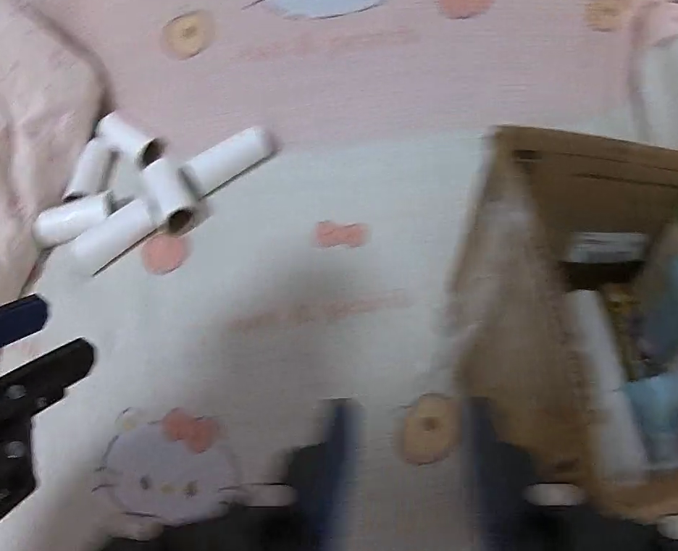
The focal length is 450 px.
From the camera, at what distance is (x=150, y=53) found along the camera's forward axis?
1.626 feet

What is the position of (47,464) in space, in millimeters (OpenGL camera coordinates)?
(-259, -156, -299)

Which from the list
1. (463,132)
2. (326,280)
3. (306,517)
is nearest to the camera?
(306,517)

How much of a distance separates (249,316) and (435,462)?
7.98 inches

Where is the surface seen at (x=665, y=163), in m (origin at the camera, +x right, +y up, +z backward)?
(0.238, 0.087, -0.258)

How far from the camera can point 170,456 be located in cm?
31.5

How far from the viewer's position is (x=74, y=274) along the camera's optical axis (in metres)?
0.413

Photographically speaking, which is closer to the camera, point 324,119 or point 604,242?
point 604,242

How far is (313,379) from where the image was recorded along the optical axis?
360mm

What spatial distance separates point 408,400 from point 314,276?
14.7cm

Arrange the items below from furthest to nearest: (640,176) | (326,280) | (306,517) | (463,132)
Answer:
(463,132) > (326,280) > (640,176) > (306,517)

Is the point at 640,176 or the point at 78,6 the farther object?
the point at 78,6

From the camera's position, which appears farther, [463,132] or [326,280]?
[463,132]

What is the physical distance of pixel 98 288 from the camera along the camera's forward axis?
40.4 cm

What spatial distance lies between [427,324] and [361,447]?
128 mm

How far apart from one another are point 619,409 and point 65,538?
0.463m

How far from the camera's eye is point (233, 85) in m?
0.515

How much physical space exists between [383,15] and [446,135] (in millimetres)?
175

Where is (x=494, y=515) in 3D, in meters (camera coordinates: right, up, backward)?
(0.029, -0.047, -0.074)

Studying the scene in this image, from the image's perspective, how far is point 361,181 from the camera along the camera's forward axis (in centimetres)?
49.7

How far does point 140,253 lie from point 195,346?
130mm

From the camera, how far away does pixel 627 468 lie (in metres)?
0.266

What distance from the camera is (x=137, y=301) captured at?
39.9 cm
